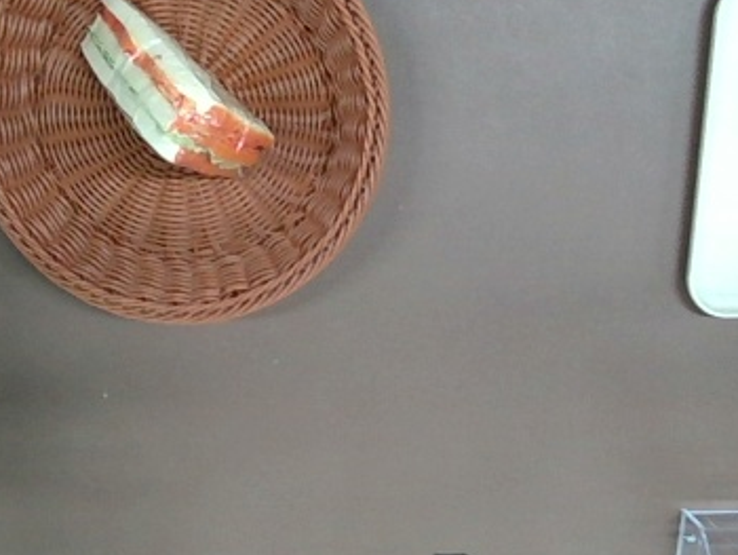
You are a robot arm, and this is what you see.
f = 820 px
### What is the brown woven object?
A wicker basket.

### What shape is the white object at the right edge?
The visible part looks rectangular with a rounded corner.

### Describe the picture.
A wrapped item that looks like a sandwich sits in a round brown wicker basket on a grey-brown surface, with part of a white tray-like object at the right edge and the corner of a clear plastic object at the bottom right.

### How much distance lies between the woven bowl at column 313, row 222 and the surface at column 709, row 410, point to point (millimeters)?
~374 mm

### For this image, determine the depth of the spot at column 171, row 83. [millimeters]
~494 mm

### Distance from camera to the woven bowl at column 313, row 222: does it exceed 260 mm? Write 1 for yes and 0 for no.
1

